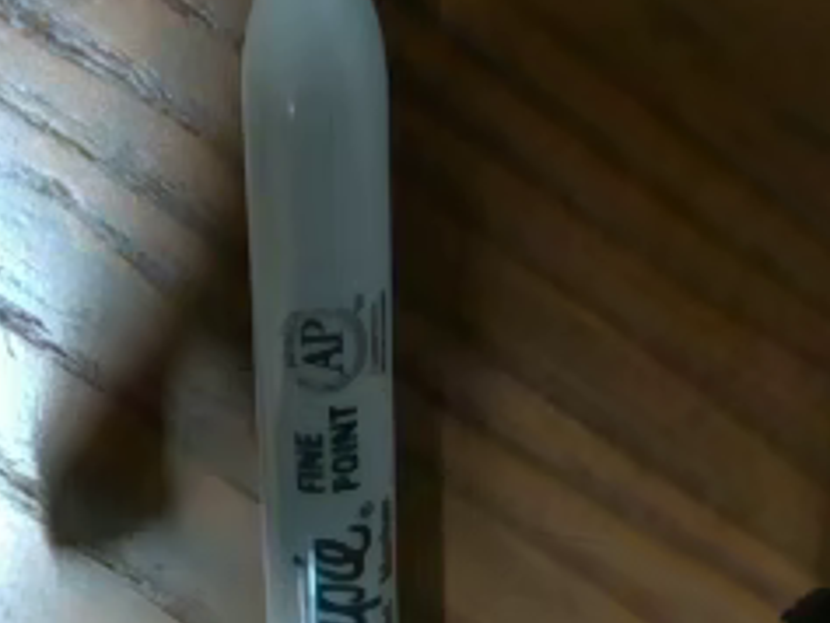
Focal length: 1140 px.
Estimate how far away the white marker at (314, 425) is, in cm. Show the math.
Actual size ≈ 1.1 cm
Edges: (260, 426), (393, 424)
Size in pixels = √((393 − 260)² + (426 − 424)²) = 133 px
Distance from the camera = focal length × actual size ÷ size in pixels = 1140 × 1.1 ÷ 133 = 9.4 cm
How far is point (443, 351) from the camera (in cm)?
10.0
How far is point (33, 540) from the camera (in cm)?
10.9
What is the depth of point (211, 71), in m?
0.09
